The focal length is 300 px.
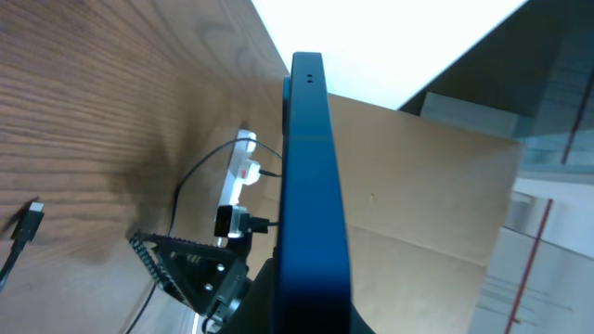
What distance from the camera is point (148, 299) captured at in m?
0.448

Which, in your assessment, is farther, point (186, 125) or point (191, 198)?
point (191, 198)

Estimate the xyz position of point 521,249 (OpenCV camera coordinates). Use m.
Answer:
(2.117, 0.780, 2.846)

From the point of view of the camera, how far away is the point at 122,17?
25.6 centimetres

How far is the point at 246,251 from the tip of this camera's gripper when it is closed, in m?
0.290

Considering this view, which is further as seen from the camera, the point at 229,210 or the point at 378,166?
the point at 378,166

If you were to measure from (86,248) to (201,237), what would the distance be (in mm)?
316

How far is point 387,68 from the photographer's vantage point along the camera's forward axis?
0.666 meters

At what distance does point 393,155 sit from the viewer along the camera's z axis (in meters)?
0.998

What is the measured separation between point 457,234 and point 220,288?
0.896m

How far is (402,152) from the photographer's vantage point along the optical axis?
0.993m

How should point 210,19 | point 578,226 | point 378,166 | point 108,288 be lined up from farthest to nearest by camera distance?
point 578,226 → point 378,166 → point 210,19 → point 108,288

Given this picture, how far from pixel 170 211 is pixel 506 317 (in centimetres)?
354.4

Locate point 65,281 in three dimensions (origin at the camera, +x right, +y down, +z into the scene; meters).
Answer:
(-0.221, 0.108, 0.281)

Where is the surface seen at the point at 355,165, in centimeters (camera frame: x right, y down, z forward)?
(18.8, -0.6, 102.1)

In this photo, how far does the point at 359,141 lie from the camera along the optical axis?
3.337 feet

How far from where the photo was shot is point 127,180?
32.7 cm

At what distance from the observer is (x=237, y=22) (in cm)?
47.6

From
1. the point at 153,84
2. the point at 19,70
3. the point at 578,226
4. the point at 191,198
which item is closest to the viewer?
the point at 19,70

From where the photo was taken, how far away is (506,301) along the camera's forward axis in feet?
9.418

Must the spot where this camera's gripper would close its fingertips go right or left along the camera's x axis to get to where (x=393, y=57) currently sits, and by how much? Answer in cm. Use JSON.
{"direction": "right", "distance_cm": 18.7}

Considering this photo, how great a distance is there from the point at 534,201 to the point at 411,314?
8.773 ft

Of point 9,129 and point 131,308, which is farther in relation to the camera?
point 131,308

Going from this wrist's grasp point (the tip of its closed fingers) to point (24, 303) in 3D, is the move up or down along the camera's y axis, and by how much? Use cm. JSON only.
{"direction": "down", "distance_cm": 7.8}

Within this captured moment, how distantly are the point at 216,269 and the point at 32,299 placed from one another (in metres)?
0.151

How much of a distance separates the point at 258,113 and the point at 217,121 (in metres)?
0.240

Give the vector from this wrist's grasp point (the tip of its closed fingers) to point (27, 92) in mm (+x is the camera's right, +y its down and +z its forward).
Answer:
(-181, -84, 104)
